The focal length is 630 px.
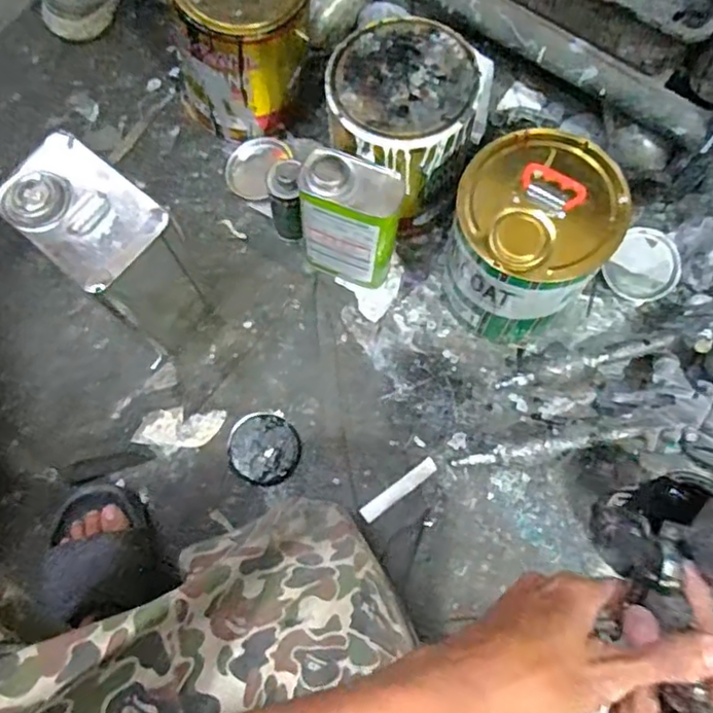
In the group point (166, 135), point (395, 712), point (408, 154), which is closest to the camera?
point (395, 712)

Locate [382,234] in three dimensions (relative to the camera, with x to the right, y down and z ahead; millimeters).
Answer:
(28, -136, 706)

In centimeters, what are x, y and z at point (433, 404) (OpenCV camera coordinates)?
(9.3, 6.0, 77.8)

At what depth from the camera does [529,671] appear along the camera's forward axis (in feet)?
1.034

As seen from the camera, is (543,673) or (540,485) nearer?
(543,673)

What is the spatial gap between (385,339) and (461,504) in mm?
219

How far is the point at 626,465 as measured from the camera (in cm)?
76.4

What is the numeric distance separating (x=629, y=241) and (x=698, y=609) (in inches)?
22.57

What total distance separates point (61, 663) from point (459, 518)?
18.63 inches

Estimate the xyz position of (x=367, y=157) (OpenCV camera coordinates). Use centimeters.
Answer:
(1.1, -21.2, 67.7)

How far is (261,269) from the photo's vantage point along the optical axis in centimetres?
82.4

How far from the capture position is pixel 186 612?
0.459m

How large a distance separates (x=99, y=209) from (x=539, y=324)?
534 millimetres

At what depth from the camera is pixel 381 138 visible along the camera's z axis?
0.653 meters

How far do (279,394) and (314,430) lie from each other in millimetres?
63

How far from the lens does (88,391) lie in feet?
2.522

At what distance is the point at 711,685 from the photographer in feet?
1.150

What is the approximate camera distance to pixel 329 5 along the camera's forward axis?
0.867 m

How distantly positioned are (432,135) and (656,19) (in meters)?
0.270

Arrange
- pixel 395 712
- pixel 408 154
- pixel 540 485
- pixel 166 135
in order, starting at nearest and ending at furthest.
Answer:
pixel 395 712 < pixel 408 154 < pixel 540 485 < pixel 166 135

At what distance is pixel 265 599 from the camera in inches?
20.89

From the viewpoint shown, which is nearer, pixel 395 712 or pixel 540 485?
pixel 395 712
